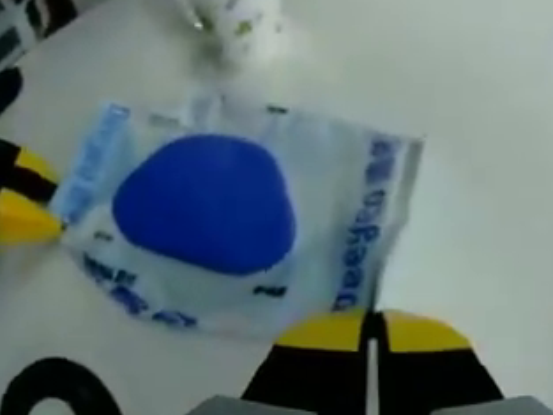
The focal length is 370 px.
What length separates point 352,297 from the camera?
0.154m

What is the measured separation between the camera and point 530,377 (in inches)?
4.58

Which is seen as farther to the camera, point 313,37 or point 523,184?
point 313,37

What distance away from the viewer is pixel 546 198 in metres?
0.151

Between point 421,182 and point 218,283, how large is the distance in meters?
0.110

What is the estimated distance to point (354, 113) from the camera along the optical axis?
20.9 cm

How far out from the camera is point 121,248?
0.644 ft

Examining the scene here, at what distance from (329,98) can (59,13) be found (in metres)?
1.935

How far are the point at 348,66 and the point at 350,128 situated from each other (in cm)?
6.2

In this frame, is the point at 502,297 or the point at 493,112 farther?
the point at 493,112

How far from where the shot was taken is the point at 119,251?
7.71 inches

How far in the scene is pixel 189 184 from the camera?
0.650ft

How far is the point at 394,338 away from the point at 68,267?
19.8 centimetres

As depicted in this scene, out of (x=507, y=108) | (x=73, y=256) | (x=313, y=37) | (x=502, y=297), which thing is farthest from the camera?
(x=313, y=37)

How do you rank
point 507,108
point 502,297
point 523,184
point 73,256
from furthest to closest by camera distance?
point 73,256 → point 507,108 → point 523,184 → point 502,297

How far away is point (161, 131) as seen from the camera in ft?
0.751

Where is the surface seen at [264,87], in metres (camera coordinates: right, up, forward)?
(-0.010, 0.079, 0.241)

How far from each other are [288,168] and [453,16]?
185 mm

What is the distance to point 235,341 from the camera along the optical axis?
0.161 m

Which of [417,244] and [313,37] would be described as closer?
[417,244]

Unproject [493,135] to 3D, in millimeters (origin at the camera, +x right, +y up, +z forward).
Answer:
(118, 38, 177)

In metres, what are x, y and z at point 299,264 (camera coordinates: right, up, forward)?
(0.010, -0.025, 0.167)

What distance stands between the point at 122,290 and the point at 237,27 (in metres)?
0.173
